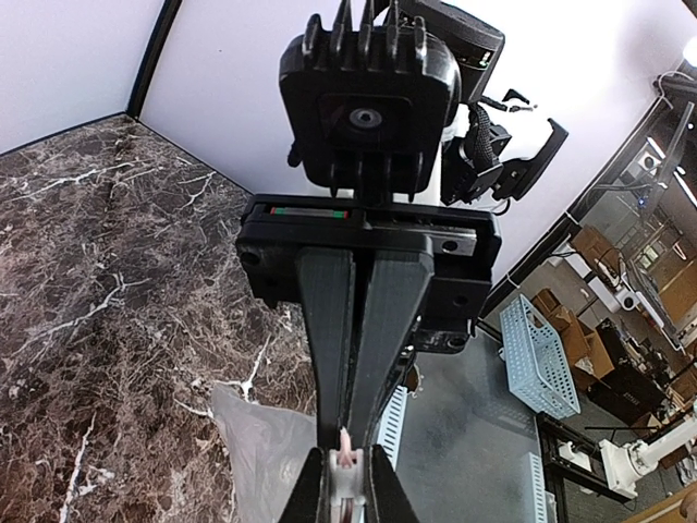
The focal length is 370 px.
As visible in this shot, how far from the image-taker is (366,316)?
0.115 meters

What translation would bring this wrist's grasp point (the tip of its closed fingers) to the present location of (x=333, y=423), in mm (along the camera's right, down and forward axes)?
(-4, -7, 10)

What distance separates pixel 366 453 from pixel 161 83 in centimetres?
96.4

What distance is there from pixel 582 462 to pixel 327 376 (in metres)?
0.930

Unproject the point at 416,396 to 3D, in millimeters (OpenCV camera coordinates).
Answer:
(132, 227, 603)

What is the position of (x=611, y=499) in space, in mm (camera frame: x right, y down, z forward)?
(742, 645, 684)

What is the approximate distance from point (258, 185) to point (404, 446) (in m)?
0.646

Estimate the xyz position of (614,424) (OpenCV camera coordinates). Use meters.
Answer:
(2.680, 1.569, 2.710)

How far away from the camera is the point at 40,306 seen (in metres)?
0.358

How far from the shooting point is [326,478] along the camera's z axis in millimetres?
77

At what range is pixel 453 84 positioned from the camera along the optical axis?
67 millimetres

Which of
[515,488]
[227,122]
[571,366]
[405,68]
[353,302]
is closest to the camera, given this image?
[405,68]

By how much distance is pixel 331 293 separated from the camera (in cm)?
11.9

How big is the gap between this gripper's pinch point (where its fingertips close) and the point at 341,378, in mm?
25

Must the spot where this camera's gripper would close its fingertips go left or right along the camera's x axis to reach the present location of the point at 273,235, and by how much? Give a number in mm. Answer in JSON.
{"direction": "left", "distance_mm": 26}

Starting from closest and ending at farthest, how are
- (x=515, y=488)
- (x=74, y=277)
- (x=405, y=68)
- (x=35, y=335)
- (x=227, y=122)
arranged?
(x=405, y=68)
(x=35, y=335)
(x=74, y=277)
(x=515, y=488)
(x=227, y=122)

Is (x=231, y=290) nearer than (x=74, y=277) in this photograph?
No

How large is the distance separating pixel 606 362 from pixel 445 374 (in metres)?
3.091

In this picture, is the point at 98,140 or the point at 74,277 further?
the point at 98,140

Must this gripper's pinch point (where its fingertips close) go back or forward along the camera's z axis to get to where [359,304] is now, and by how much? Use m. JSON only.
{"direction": "forward", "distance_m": 0.032}

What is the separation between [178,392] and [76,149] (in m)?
0.524

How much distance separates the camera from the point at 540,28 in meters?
0.552

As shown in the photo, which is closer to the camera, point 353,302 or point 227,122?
point 353,302

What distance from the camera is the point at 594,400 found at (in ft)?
9.206

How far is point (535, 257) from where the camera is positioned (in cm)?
76.3

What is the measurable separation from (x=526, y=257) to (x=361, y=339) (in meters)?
0.784

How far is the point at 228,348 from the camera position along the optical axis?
484 mm
